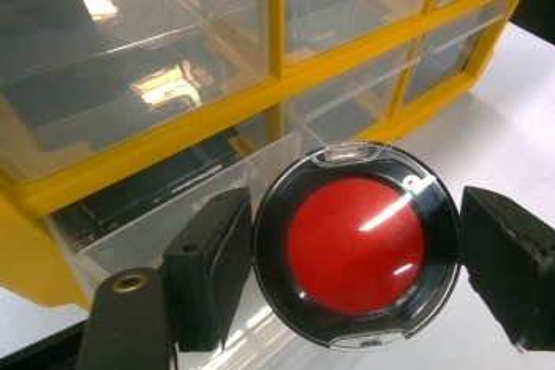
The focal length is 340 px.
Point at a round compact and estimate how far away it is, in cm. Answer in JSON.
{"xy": [356, 255], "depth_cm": 8.8}
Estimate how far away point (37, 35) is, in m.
0.104
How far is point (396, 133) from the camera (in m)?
0.308
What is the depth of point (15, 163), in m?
0.119
